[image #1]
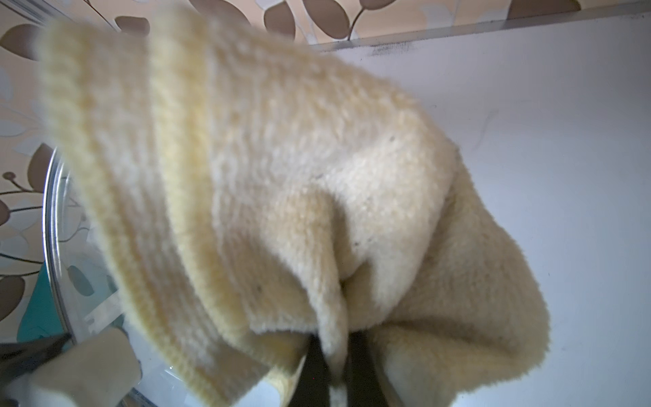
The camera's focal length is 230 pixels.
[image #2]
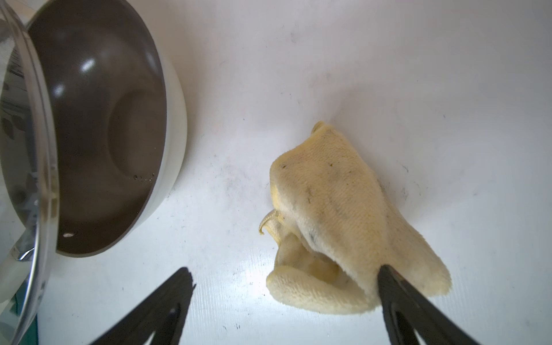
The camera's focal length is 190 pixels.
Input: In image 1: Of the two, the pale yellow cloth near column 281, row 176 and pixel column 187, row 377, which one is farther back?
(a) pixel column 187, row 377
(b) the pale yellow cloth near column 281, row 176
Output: a
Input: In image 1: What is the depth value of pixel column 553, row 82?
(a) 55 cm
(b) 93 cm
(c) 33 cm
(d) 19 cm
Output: c
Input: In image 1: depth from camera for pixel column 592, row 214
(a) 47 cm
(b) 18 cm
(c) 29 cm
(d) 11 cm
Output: c
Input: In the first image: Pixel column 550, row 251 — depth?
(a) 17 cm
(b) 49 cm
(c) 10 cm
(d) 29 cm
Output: d
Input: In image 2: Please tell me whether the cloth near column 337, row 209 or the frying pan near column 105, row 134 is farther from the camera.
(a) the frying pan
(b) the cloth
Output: a
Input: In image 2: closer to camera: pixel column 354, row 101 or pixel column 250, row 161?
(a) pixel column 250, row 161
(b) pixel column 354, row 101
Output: b
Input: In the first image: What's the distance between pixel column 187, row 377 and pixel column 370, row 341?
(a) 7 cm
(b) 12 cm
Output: a
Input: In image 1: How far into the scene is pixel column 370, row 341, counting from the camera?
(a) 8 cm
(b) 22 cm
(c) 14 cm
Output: a
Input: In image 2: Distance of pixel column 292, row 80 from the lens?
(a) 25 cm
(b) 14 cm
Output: a
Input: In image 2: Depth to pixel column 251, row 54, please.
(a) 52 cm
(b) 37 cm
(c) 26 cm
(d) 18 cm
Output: c
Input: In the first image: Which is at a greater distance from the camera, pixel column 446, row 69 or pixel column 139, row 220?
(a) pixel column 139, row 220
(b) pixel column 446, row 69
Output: b
